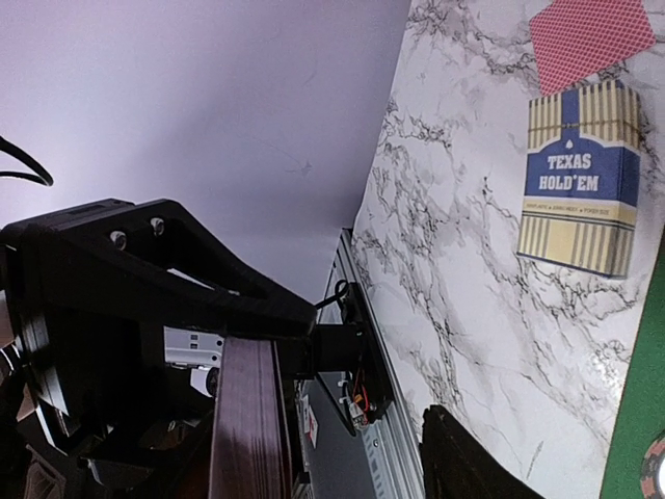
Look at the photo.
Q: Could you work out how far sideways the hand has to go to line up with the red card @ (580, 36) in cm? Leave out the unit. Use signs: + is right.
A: +14.7
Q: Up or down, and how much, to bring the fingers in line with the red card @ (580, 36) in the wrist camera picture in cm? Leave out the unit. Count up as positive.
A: +13.3
